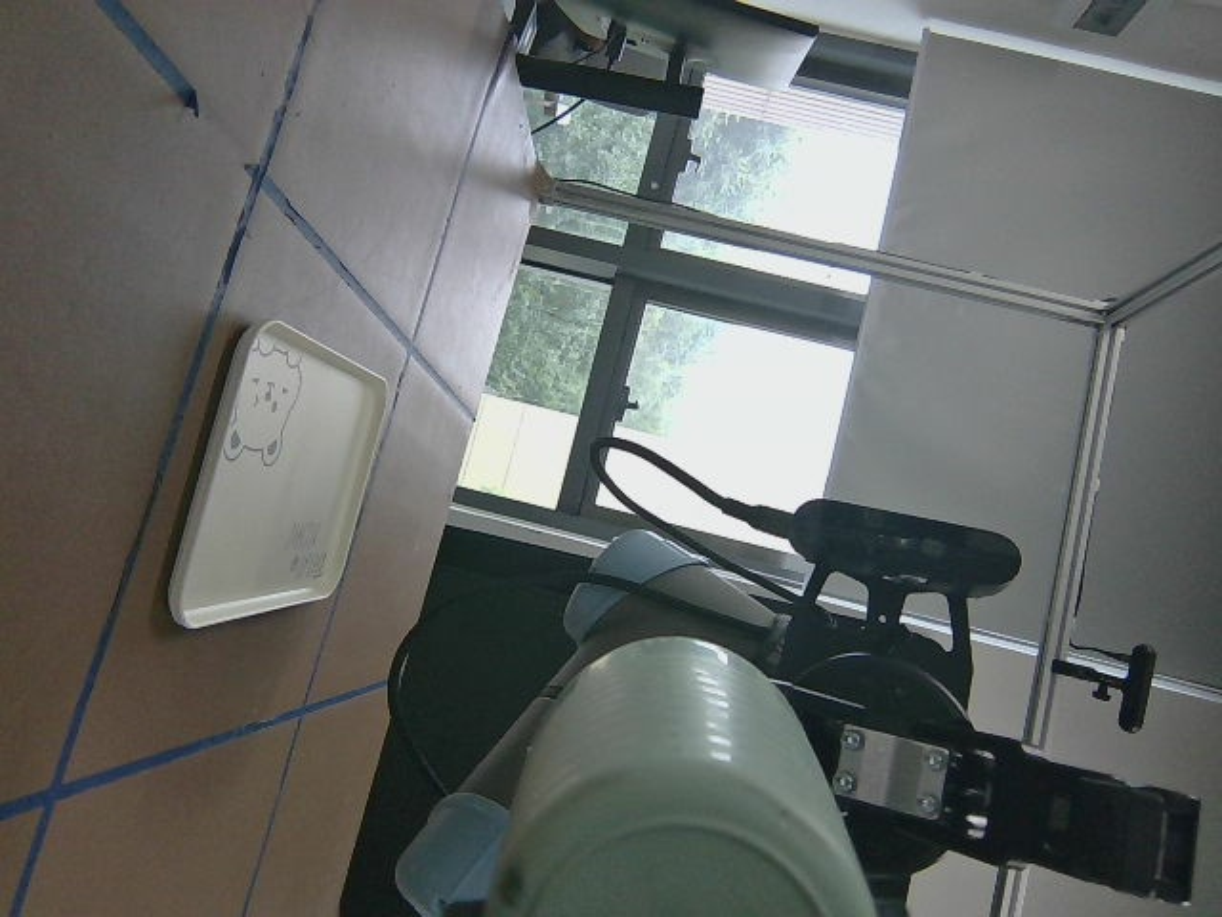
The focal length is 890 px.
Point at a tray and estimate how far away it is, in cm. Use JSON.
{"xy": [277, 497], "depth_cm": 72.0}
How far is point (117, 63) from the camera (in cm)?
42.4
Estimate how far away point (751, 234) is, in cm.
130.1
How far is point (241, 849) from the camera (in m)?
0.827
